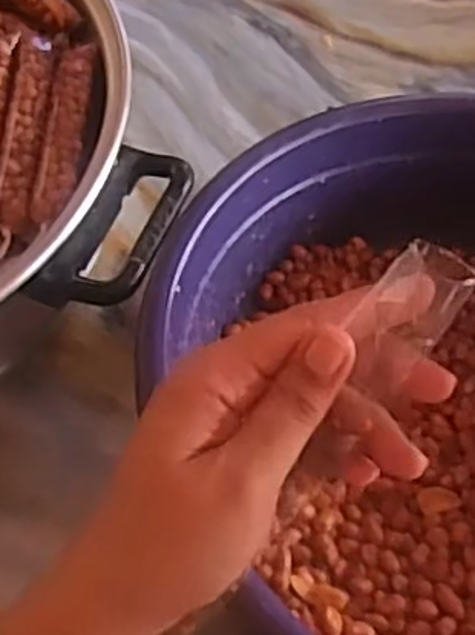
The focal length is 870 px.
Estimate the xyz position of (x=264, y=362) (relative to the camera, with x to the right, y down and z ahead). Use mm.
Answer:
(8, 14, 289)

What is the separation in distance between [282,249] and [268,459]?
0.871 ft

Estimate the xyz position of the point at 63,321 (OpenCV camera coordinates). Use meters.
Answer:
(-0.110, 0.002, 0.544)

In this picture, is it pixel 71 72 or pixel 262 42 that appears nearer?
pixel 71 72

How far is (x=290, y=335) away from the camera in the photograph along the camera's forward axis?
0.959ft

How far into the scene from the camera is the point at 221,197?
1.521 ft

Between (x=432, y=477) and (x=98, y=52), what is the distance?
1.004 ft

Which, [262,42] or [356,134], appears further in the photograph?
[262,42]

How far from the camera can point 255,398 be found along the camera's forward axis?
0.287 metres

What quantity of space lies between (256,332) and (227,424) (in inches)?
1.24

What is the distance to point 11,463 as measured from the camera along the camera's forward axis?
50.1 centimetres

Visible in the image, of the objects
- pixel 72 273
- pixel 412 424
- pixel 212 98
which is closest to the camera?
pixel 72 273

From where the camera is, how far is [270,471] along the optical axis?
278 mm

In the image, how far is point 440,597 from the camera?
0.422 metres

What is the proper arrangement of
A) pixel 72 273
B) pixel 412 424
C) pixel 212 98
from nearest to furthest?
pixel 72 273, pixel 412 424, pixel 212 98

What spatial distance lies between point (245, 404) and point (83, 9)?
0.350m

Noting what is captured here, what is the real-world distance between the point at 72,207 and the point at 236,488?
22.5 centimetres

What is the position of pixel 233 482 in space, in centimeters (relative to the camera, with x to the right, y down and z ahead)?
(-0.2, 4.9, 27.1)

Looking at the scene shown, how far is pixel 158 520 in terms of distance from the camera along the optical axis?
26.9 centimetres

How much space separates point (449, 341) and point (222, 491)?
11.40 inches

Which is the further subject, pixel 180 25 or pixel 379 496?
pixel 180 25

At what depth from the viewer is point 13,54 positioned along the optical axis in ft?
1.672

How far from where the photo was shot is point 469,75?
0.663 metres
